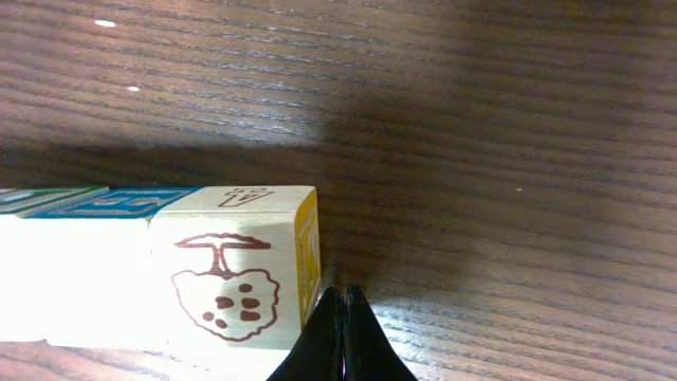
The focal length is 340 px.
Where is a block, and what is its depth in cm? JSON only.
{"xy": [236, 243], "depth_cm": 7.0}
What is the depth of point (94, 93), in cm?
9.4
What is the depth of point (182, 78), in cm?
9.1
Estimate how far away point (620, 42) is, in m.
0.079
